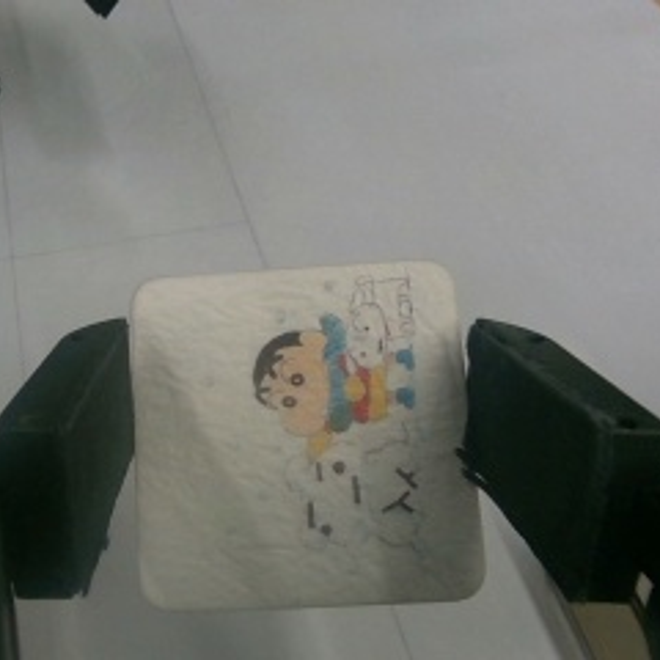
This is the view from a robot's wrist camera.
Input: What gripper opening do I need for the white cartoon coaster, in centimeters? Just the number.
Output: 4.7
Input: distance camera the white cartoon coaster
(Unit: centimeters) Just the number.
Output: 8.4
